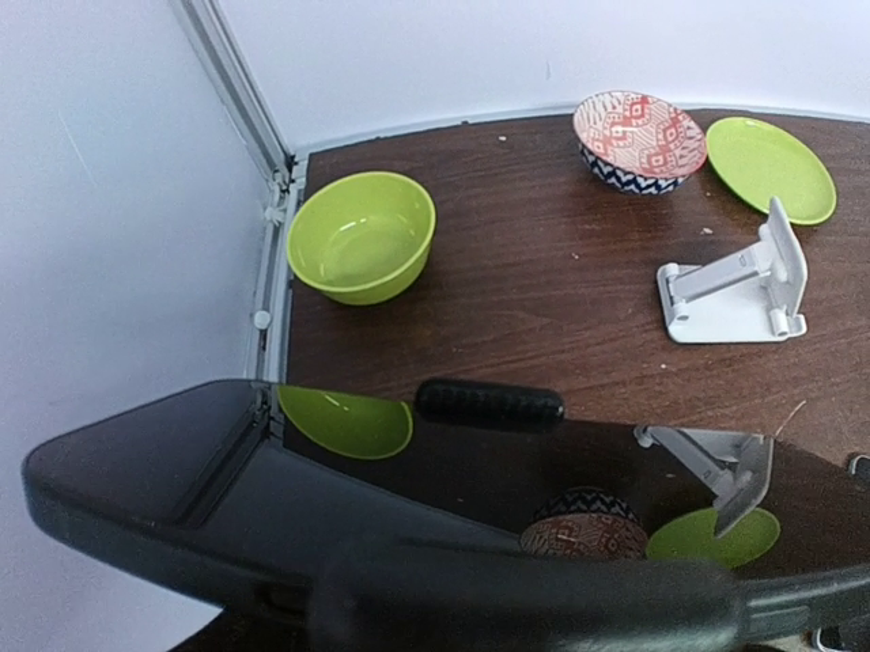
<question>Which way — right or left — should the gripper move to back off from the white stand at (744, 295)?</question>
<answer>Left</answer>
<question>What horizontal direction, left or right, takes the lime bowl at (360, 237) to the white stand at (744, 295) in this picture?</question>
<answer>Right</answer>
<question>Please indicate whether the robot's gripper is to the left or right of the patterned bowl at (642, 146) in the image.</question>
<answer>Left</answer>
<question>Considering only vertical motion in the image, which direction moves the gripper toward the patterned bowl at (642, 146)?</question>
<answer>Up</answer>
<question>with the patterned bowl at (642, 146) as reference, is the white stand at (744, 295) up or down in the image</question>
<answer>Down</answer>
